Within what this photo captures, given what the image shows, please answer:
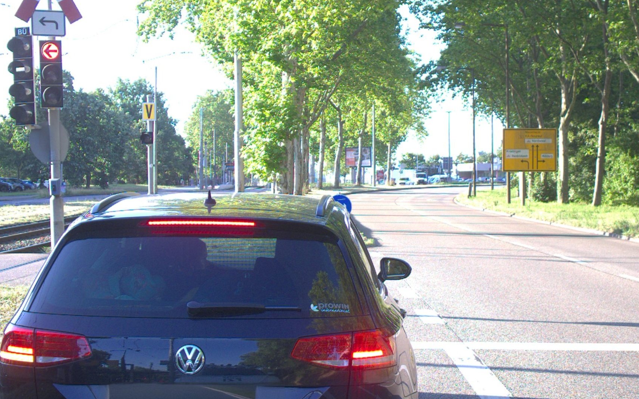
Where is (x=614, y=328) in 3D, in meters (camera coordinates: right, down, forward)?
(3.17, 1.37, 13.72)

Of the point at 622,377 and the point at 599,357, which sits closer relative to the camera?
the point at 622,377

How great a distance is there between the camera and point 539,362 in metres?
11.0

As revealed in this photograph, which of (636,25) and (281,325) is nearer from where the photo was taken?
(281,325)

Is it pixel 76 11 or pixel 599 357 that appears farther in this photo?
pixel 76 11

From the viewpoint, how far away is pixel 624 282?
20.3 metres

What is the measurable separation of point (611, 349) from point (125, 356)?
7974mm

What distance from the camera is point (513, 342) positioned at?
12358 millimetres

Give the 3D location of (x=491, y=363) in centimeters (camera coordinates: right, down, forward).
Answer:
(147, 139, 1091)

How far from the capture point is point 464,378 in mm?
10116

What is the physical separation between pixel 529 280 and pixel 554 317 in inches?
222

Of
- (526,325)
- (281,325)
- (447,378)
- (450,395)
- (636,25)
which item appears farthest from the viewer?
(636,25)

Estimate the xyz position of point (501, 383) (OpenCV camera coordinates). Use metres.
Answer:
(1.39, 1.40, 9.81)

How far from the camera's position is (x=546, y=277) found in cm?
2125

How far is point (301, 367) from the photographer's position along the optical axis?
4.75 metres

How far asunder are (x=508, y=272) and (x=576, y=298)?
186 inches

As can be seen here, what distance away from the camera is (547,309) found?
1563 cm

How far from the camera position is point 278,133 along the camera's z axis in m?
41.0

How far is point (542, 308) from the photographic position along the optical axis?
15849mm

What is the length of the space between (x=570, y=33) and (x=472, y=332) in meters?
62.3

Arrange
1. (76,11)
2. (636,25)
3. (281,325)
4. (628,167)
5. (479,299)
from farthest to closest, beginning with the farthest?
(628,167) > (636,25) > (479,299) > (76,11) > (281,325)

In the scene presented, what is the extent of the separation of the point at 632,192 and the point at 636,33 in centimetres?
2479

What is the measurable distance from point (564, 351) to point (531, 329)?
70.7 inches
